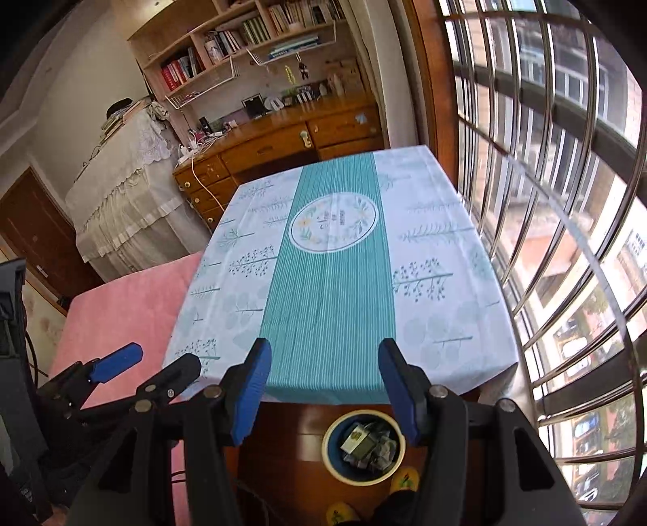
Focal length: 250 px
From pixel (162,217), how far is pixel (350,231) in centimeters?
~119.4 cm
Quick one: pixel (381,68) or pixel (505,390), which is farther out from the camera?
pixel (381,68)
between pixel (189,409) and pixel (248,307) which is further from camera
pixel (248,307)
How far off is pixel (248,307) from pixel (505,390) in centimeters?
~44.4 cm
So how far away from us is pixel (389,426) in this picture in centimeters?
~68.2 cm
Distance from camera: which is greater, pixel (162,217) or pixel (350,231)?
pixel (162,217)
Can you estimate how far pixel (389,426) is from pixel (381,68) in centimeters?
~117.6 cm
